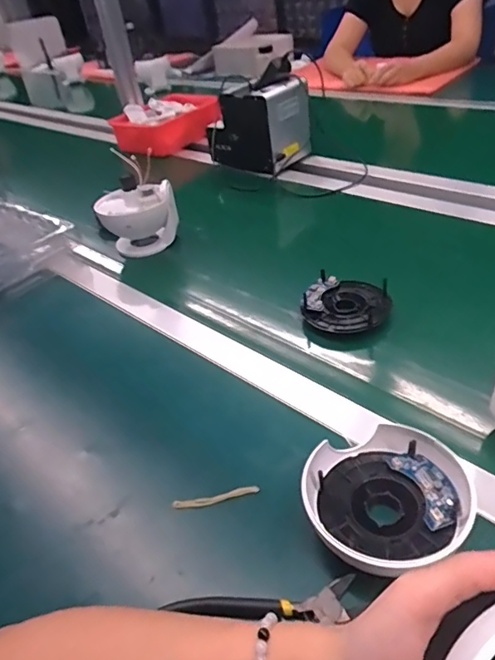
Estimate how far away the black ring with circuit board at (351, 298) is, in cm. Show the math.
Opposite edges: (300, 303), (392, 303)
True span ≈ 10.6 cm
Span in pixels = 392 − 300 = 92 px
Focal length ≈ 500 px
Distance from the camera = focal length × true span ÷ span in pixels = 500 × 10.6 ÷ 92 = 57.6 cm
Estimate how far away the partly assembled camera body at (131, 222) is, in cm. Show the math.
Opposite edges: (97, 219), (175, 200)
True span ≈ 12.6 cm
Span in pixels = √((175 − 97)² + (219 − 200)²) = 80 px
Distance from the camera = focal length × true span ÷ span in pixels = 500 × 12.6 ÷ 80 = 78.8 cm
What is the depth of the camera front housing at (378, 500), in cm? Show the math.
Opposite edges: (301, 498), (477, 498)
True span ≈ 13.0 cm
Span in pixels = 477 − 301 = 176 px
Distance from the camera = focal length × true span ÷ span in pixels = 500 × 13.0 ÷ 176 = 36.9 cm
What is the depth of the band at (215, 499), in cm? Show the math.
Opposite edges: (172, 507), (259, 489)
True span ≈ 7.4 cm
Span in pixels = √((259 − 172)² + (507 − 489)²) = 89 px
Distance from the camera = focal length × true span ÷ span in pixels = 500 × 7.4 ÷ 89 = 41.6 cm
